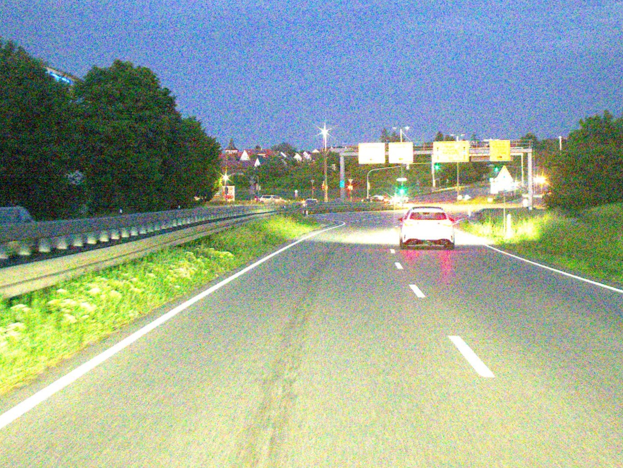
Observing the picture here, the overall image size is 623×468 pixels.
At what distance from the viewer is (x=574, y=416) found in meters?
11.3

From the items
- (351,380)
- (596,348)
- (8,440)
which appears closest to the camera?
(8,440)

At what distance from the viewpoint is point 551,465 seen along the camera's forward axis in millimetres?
9138

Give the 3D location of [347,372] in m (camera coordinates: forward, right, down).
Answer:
(13.95, 0.32, 1.21)

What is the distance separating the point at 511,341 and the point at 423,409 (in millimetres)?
5877

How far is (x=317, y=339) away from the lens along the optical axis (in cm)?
1748

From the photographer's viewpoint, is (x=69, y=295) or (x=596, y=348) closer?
(x=596, y=348)

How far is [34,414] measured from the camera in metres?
11.1

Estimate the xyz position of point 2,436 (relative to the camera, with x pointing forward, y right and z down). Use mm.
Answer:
(10184, -1987, 1289)

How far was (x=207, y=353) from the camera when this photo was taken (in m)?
15.7

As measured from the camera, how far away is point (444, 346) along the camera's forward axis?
1650 cm

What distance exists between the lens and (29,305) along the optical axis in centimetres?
1637

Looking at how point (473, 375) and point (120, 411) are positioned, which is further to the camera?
point (473, 375)

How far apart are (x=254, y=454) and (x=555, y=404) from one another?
3.24m

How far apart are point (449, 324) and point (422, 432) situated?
365 inches

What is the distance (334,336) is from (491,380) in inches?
174

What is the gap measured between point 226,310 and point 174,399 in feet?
31.7

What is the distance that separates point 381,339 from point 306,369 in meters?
3.29

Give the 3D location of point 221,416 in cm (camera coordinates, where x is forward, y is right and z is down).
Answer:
(1109, -63, 127)

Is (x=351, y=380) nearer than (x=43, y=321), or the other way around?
(x=351, y=380)

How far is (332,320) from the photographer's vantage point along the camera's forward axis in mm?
20044

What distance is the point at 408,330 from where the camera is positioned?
60.6ft

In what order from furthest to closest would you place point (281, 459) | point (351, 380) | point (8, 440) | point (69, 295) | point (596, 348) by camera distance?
point (69, 295)
point (596, 348)
point (351, 380)
point (8, 440)
point (281, 459)
